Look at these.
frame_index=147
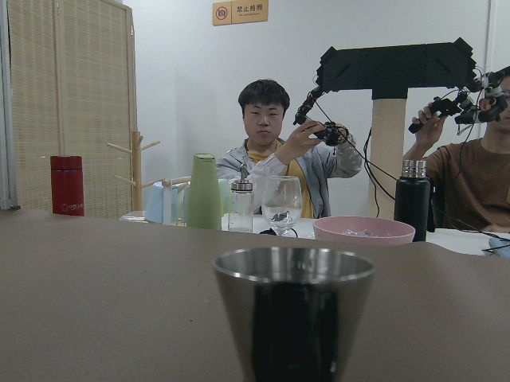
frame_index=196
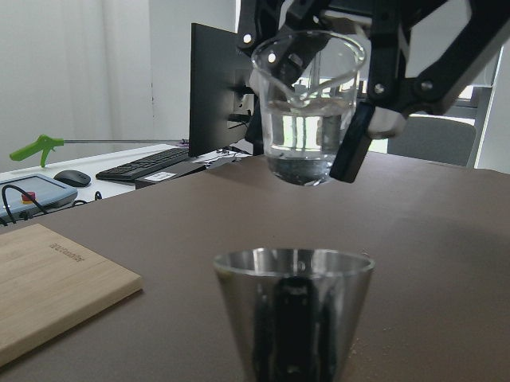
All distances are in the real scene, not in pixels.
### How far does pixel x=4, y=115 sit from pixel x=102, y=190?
1.7 metres.

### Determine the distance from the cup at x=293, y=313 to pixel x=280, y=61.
0.1 metres.

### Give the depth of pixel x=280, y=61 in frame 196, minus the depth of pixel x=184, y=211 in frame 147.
-0.7 metres.

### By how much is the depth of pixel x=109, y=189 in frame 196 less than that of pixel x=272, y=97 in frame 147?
0.3 metres.

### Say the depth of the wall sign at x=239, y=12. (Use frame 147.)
2.5 metres.

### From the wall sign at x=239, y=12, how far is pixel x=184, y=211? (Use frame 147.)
2.1 metres.

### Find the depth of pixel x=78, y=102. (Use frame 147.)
1.7 metres.

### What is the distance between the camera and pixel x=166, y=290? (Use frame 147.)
0.4 metres.

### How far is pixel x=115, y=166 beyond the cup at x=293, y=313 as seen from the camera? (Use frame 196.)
1.2 metres.

